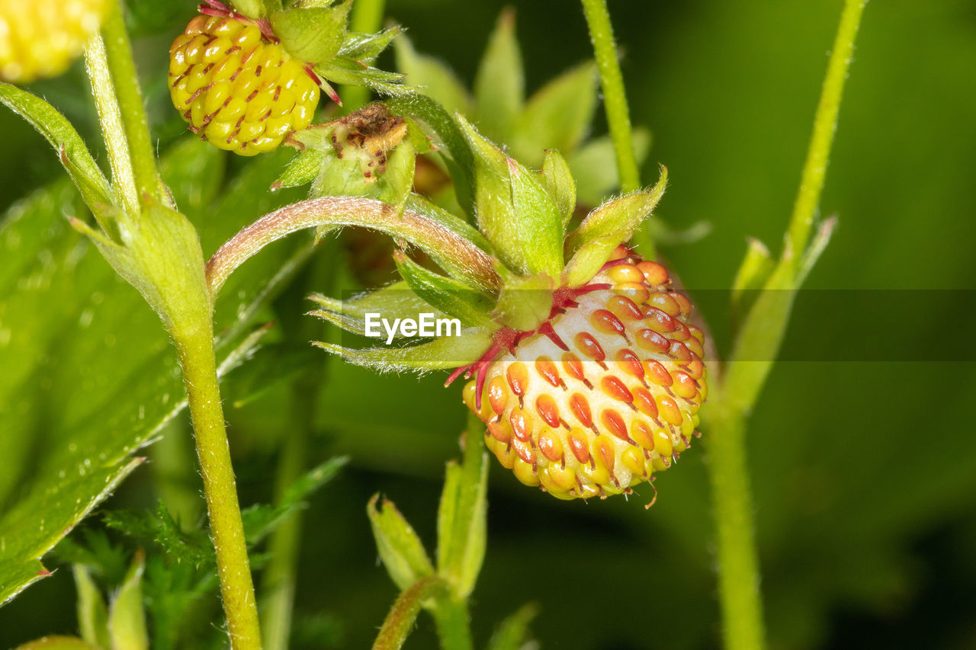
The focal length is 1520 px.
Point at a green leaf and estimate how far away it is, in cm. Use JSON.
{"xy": [769, 324], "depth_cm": 7.9}
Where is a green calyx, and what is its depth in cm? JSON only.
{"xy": [502, 237], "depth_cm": 6.7}
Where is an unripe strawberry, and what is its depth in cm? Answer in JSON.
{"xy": [598, 385], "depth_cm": 6.7}
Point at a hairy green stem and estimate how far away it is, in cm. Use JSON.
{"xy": [734, 531], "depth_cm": 8.2}
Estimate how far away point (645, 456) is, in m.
0.067
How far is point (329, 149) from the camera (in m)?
0.068
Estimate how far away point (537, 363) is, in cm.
6.6
